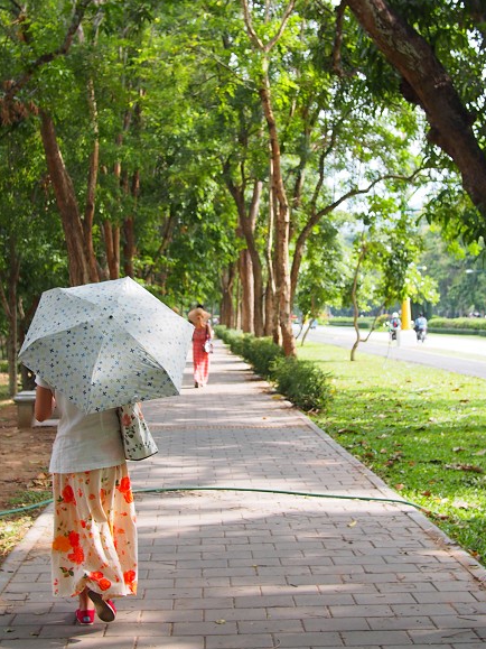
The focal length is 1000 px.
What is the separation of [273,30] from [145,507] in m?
12.9

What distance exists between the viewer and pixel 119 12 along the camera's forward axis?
11.7 m

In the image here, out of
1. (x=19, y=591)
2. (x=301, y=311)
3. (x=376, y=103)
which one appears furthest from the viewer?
(x=301, y=311)

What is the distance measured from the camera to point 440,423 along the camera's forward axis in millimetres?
14607

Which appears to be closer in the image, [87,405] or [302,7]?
[87,405]

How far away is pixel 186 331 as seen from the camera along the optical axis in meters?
5.36

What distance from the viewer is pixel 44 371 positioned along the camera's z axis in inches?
195

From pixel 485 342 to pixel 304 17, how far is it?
38203 mm

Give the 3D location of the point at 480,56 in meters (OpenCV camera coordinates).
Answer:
(2.50, -2.81, 10.44)

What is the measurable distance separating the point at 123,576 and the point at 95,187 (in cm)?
1524

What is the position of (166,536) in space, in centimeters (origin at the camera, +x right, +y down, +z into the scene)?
(-57, 156, 744)

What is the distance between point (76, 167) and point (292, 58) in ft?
17.2

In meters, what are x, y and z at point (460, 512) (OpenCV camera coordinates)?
(1.75, 1.51, 8.16)

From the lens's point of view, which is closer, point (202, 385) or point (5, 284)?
point (202, 385)

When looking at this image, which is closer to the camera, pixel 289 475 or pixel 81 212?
pixel 289 475

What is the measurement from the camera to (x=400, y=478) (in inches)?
392

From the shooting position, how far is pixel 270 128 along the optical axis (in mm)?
19608

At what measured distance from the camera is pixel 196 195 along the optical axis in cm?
2658

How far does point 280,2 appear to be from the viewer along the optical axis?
20515 mm

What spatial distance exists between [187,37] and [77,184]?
4232mm

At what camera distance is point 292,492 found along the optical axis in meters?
8.91

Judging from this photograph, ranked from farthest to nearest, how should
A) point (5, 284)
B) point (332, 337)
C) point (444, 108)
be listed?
point (332, 337)
point (5, 284)
point (444, 108)

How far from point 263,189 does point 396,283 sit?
6.82 meters
